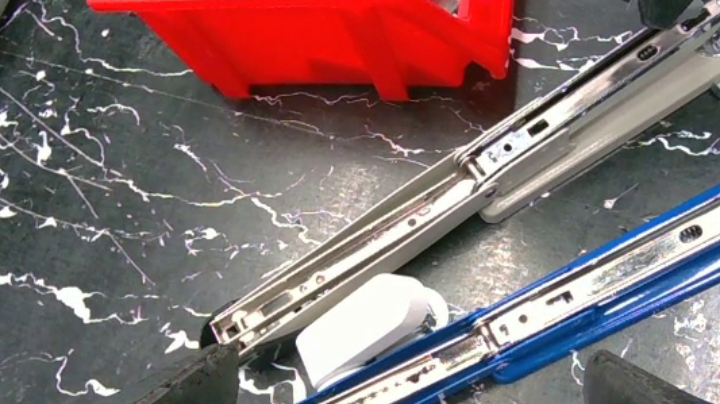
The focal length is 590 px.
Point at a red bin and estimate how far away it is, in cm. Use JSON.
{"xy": [283, 29], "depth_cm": 25.6}
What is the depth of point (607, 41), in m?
0.28
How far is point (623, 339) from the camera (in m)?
0.24
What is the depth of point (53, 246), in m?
0.32
